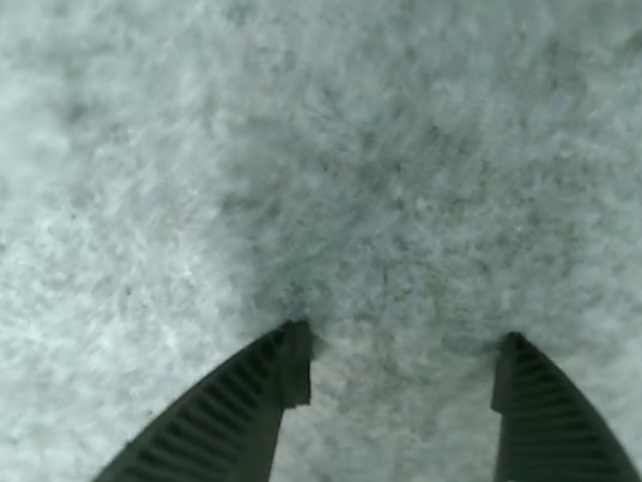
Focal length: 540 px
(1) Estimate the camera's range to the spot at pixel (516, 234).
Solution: 0.102 meters
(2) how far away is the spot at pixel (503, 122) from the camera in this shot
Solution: 0.094 meters
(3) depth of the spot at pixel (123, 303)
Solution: 0.108 meters
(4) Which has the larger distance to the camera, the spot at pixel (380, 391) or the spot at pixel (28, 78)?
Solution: the spot at pixel (380, 391)
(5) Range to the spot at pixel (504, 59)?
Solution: 0.090 meters
